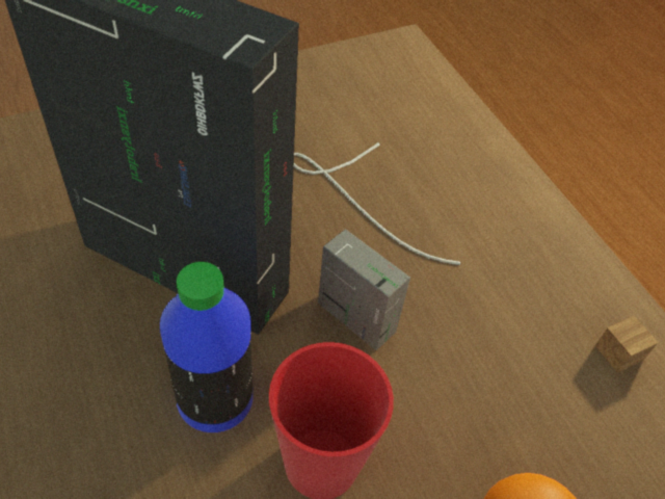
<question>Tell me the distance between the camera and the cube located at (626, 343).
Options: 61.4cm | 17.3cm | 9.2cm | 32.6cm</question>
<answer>61.4cm</answer>
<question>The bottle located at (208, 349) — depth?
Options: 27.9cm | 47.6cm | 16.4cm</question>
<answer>47.6cm</answer>
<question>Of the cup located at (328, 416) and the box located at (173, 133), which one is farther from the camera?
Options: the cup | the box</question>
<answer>the cup</answer>
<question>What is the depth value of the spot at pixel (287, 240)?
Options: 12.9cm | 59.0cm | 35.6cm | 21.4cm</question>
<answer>59.0cm</answer>
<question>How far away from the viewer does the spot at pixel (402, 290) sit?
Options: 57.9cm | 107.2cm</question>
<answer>57.9cm</answer>
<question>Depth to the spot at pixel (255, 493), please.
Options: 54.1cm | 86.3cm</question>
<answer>54.1cm</answer>
